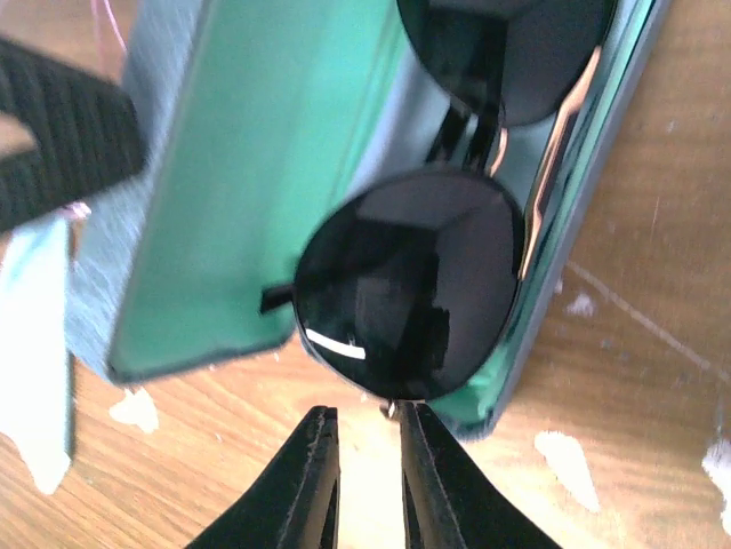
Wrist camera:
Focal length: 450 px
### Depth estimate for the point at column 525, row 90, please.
Approx. 0.106 m

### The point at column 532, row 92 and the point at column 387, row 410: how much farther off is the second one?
Approx. 0.039 m

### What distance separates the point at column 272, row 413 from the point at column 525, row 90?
Approx. 0.137 m

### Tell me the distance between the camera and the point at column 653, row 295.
Approx. 0.113 m

